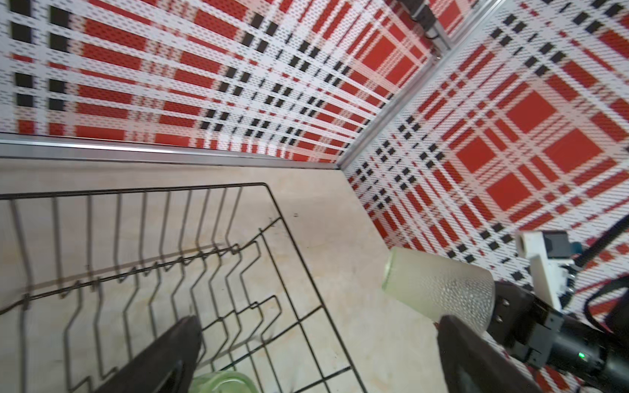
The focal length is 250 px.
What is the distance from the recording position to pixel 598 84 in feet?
1.643

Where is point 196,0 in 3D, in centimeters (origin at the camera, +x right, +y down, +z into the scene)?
(-16.7, -26.0, 34.9)

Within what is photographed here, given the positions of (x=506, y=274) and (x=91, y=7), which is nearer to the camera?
(x=91, y=7)

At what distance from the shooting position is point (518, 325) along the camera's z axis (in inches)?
11.65

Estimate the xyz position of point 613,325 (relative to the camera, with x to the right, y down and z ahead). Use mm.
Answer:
(324, 130, 269)

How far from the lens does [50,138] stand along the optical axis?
402 millimetres

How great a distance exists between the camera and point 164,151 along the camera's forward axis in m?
0.510

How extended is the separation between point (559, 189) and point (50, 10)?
91.8cm

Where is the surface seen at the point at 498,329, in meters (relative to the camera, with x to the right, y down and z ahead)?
(0.225, 0.151, 0.307)

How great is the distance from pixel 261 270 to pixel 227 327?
10.8 centimetres

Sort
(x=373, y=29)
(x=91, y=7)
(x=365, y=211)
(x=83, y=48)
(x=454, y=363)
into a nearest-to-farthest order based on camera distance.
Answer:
1. (x=454, y=363)
2. (x=91, y=7)
3. (x=83, y=48)
4. (x=373, y=29)
5. (x=365, y=211)

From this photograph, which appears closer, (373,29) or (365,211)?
(373,29)

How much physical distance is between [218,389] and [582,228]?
73.5 centimetres

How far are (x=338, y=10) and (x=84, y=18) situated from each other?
0.379 m

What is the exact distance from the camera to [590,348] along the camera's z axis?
27.4 centimetres

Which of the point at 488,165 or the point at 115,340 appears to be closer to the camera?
the point at 115,340

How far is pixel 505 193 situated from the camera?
2.033ft

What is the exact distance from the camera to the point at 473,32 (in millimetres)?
633

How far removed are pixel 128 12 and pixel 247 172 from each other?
331 mm

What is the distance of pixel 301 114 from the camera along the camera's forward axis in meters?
0.655

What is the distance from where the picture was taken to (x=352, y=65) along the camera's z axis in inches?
22.98

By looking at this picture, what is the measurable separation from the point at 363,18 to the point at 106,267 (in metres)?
0.581

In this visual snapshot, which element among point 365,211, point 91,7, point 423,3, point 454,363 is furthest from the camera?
point 365,211
